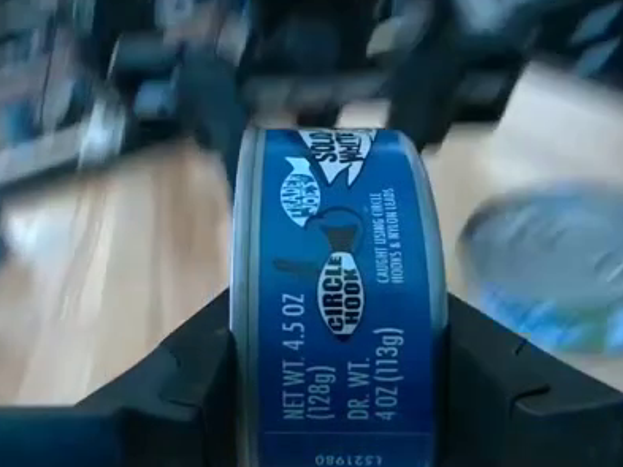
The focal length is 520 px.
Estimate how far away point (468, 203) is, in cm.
33.6
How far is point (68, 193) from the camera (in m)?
0.554
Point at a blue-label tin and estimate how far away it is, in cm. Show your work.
Pixel: (338, 282)
Edges: (232, 313), (446, 313)
Span in the image = 446 - 232 = 214 px
True span ≈ 3.3 cm
Depth = focal length × true span / span in the image = 520 × 3.3 / 214 = 8.0 cm
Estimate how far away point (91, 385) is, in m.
0.284
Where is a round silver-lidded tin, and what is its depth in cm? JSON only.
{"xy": [568, 244], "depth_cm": 23.2}
